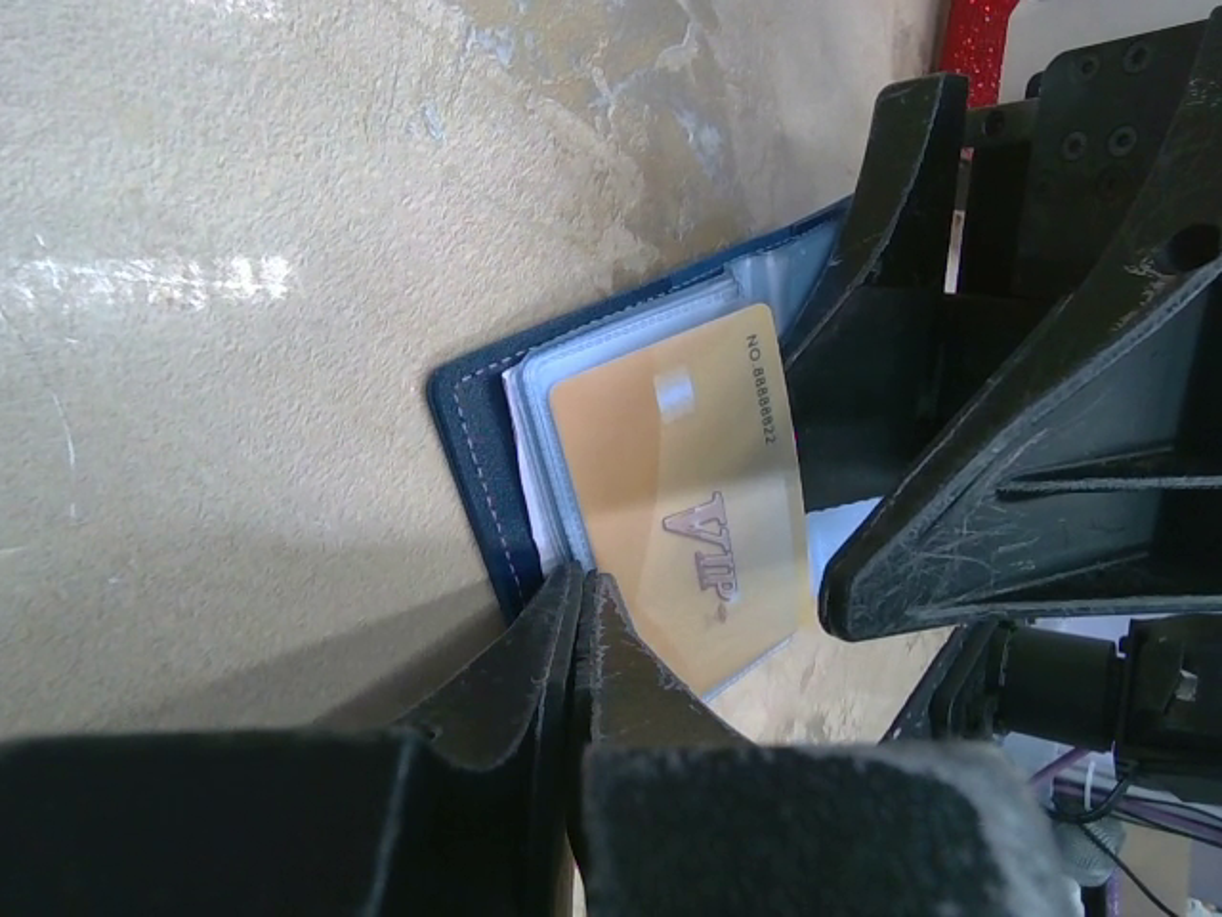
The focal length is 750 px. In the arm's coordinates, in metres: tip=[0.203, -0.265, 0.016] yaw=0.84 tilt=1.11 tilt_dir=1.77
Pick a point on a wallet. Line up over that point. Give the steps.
Wallet: pixel (774, 268)
Going straight down, the gripper lands at: (582, 587)
Gap right in the image ~ 0.050 m
Gap up in the image ~ 0.069 m
Image right, in the arm's axes = (cos(yaw), sin(yaw)) = (cos(0.84), sin(0.84)) = (0.667, 0.745)
Image up, in the arm's axes = (-sin(yaw), cos(yaw)) = (-0.745, 0.667)
Move = gap right * image right + gap up * image up = 0.050 * (0.667, 0.745) + 0.069 * (-0.745, 0.667) = (-0.018, 0.083) m
Target = tip + move = (0.203, -0.265) + (-0.018, 0.083) = (0.185, -0.182) m
Distance to move = sqrt((-0.018)**2 + 0.083**2) = 0.085 m
Lined up to begin with (within 0.02 m)? 0.085 >= 0.02, so no
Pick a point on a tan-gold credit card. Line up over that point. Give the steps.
Tan-gold credit card: pixel (676, 430)
Going straight down, the gripper lands at: (582, 587)
Gap right in the image ~ 0.013 m
Gap up in the image ~ 0.030 m
Image right, in the arm's axes = (cos(yaw), sin(yaw)) = (cos(0.84), sin(0.84)) = (0.667, 0.745)
Image up, in the arm's axes = (-sin(yaw), cos(yaw)) = (-0.745, 0.667)
Move = gap right * image right + gap up * image up = 0.013 * (0.667, 0.745) + 0.030 * (-0.745, 0.667) = (-0.014, 0.030) m
Target = tip + move = (0.203, -0.265) + (-0.014, 0.030) = (0.189, -0.235) m
Distance to move = sqrt((-0.014)**2 + 0.030**2) = 0.033 m
Lined up to begin with (within 0.02 m)? 0.033 >= 0.02, so no
